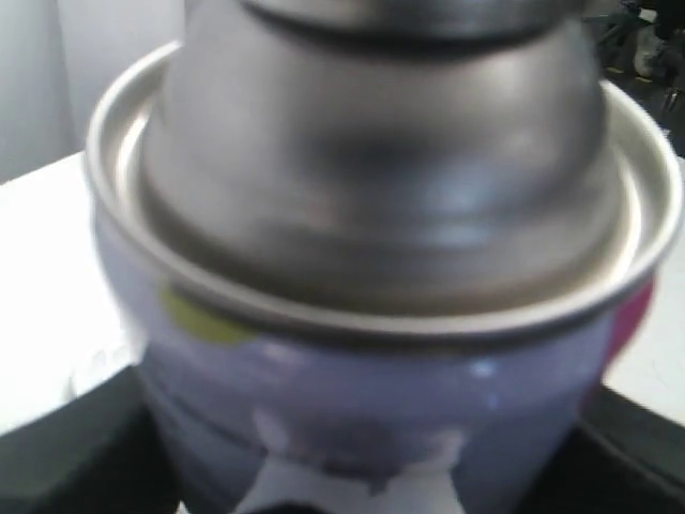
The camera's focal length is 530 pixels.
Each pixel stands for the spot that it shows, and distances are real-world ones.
Input: Please give distance of the spot at pixel <21, 420> from the spot at pixel <640, 67>.
Output: ~2.899 m.
Input: Give me the range from the camera to the spot at pixel <21, 420>.
Output: ~0.314 m.
Input: How far away does the spot at pixel <125, 47> sit from the point where this was shot?
Output: ~0.600 m.
